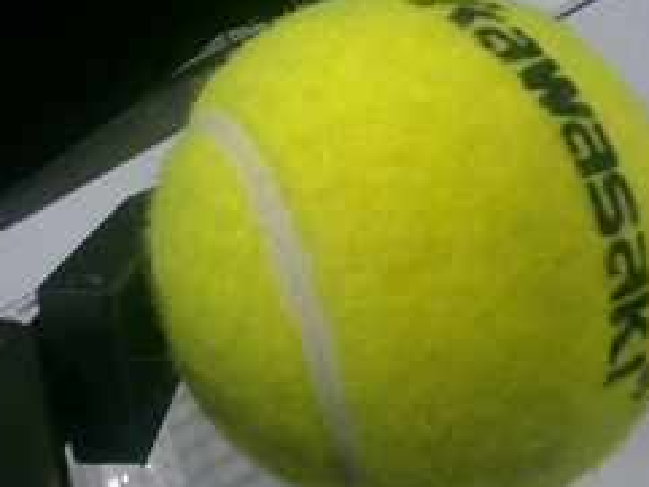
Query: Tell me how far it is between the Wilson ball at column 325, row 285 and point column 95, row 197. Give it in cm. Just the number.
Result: no Wilson ball visible
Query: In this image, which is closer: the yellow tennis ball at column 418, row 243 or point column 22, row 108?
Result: yellow tennis ball at column 418, row 243
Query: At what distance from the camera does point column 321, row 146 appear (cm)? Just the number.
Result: 4.5
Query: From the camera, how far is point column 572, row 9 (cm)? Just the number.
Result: 17.7
